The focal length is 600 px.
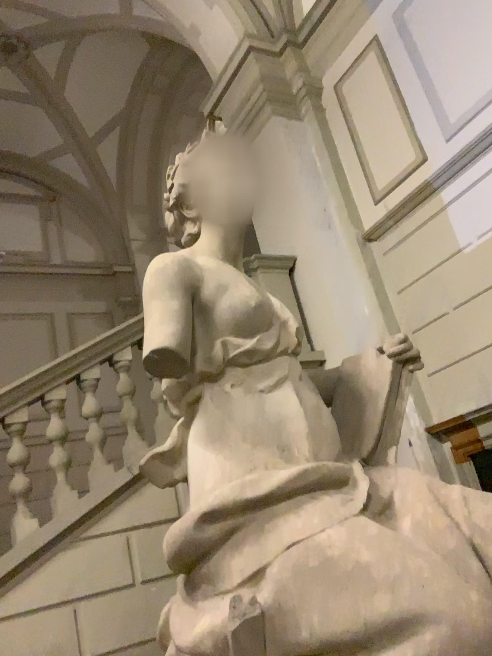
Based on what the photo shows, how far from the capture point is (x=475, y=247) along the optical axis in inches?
157

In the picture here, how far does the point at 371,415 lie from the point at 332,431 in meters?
0.23

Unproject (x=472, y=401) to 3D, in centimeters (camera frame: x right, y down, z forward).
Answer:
(153, 49, 404)

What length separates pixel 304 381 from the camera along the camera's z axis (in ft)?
7.81

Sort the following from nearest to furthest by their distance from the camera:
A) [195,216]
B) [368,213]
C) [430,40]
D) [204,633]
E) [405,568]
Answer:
[405,568] < [204,633] < [195,216] < [430,40] < [368,213]

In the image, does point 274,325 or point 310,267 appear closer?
point 274,325

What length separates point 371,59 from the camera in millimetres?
4783

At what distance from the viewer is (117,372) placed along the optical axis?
3.99 m

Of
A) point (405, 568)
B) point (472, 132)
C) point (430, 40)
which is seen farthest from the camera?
point (430, 40)

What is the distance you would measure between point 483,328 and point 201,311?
240cm

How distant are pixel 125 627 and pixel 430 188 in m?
3.46

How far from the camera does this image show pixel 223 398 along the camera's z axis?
2229 mm

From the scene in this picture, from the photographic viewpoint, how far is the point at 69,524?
3.34 meters

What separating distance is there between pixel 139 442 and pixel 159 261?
1832 millimetres

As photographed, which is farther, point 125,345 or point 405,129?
point 405,129

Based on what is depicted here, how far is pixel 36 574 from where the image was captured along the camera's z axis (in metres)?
3.16

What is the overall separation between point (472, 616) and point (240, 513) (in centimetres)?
72

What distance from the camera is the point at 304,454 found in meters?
2.13

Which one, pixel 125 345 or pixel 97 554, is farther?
pixel 125 345

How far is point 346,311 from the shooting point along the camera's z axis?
15.2ft

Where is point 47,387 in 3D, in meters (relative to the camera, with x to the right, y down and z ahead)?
(-1.21, 0.36, 3.67)

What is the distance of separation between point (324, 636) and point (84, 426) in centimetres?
245

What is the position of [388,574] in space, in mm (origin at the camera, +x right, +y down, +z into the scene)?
(393, 679, 1663)
